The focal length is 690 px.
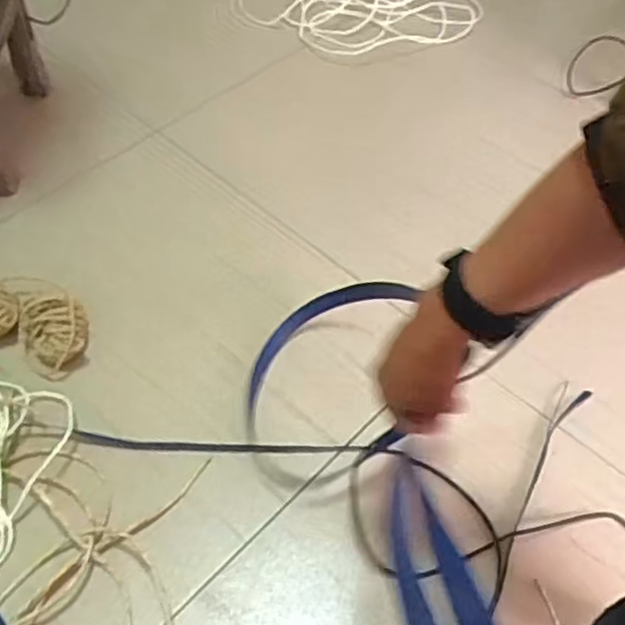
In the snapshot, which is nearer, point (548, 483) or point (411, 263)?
point (548, 483)

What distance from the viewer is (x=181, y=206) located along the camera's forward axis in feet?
3.408

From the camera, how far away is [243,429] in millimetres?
838

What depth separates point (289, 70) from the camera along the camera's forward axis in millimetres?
1291

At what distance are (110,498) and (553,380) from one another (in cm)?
57.0

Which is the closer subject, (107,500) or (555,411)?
(107,500)

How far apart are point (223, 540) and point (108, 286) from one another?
0.387 metres

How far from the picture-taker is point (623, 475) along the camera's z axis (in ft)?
2.732

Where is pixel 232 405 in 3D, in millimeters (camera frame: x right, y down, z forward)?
(-100, 117, 860)

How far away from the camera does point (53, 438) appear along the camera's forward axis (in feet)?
2.654

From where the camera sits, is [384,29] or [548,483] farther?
[384,29]

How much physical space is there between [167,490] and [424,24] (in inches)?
42.60

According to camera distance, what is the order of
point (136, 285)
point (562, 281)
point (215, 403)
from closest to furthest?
point (562, 281) < point (215, 403) < point (136, 285)

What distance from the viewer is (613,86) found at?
131.4cm

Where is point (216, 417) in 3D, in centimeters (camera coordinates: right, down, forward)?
(-11.9, 13.0, 84.8)

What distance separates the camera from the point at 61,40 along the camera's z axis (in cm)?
117.7

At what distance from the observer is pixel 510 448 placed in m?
0.843

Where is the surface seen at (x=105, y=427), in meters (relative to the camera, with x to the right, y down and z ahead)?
(-0.248, 0.139, 0.827)

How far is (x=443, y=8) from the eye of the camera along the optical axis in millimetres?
1460

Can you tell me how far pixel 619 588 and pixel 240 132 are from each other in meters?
0.935

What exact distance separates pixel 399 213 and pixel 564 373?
1.138ft

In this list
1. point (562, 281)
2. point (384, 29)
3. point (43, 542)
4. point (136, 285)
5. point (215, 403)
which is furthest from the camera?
point (384, 29)

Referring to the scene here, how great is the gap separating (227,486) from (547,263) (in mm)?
503
